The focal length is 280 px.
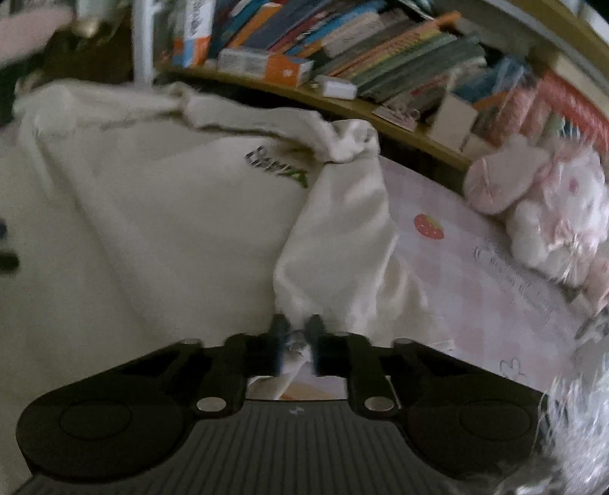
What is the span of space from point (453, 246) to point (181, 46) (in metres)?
0.506

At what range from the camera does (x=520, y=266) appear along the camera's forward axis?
27.4cm

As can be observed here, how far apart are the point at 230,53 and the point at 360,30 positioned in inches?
8.12

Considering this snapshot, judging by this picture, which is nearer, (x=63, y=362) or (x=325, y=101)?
(x=63, y=362)

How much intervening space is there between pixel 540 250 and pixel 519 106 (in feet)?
0.704

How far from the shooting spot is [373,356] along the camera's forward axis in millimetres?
80

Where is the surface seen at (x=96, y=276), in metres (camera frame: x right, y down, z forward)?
(-0.152, 0.021, 0.169)

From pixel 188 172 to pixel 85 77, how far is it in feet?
1.284

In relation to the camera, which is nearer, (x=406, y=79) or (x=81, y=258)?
(x=81, y=258)

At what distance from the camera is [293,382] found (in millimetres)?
153

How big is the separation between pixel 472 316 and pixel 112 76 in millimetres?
670

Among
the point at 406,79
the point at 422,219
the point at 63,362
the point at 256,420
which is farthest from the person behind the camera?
the point at 406,79

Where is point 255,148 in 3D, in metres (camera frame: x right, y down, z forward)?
(-0.053, -0.109, 0.298)

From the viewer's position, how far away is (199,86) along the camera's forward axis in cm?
43.7

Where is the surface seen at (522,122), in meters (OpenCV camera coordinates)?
(0.316, -0.182, 0.293)

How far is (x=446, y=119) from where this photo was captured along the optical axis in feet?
1.076

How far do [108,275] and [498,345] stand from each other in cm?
32.1

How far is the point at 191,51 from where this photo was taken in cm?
37.9

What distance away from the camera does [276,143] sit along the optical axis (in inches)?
12.15

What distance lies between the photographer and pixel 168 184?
0.784ft

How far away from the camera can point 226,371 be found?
0.068m

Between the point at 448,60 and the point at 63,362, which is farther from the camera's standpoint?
the point at 448,60

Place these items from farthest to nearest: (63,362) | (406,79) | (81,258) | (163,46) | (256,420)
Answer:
(163,46) → (406,79) → (81,258) → (63,362) → (256,420)
